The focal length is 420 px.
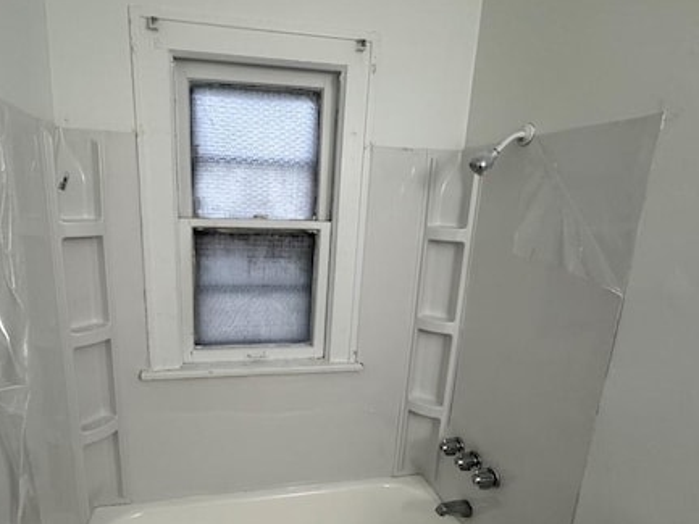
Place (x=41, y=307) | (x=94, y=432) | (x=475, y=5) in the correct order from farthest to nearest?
(x=475, y=5) → (x=94, y=432) → (x=41, y=307)

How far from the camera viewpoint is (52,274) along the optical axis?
1.02 meters

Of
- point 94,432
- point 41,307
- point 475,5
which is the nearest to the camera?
point 41,307

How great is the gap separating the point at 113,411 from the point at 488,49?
1.69 meters

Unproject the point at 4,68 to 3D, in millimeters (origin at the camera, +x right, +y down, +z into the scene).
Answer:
(-720, -402, 809)

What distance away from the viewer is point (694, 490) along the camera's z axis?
81cm

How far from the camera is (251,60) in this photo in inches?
51.7

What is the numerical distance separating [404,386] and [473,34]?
4.00 feet

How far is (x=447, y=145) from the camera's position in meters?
1.52

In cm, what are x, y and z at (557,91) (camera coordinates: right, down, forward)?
(49, -41, 116)

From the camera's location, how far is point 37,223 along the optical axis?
36.9 inches

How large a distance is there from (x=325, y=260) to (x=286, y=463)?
0.80 metres

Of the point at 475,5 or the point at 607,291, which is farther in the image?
the point at 475,5

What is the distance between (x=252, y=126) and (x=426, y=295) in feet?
2.79

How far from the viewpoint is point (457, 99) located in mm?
1512

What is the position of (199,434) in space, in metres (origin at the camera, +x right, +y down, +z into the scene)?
(-0.55, 0.63, 1.40)

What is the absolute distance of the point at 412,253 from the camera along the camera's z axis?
5.07 ft

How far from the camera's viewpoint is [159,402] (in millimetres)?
1334

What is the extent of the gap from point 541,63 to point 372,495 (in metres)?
1.54

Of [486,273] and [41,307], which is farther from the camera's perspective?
[486,273]

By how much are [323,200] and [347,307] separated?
38 cm

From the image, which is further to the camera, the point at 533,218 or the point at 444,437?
the point at 444,437

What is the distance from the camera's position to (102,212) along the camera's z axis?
3.87 ft
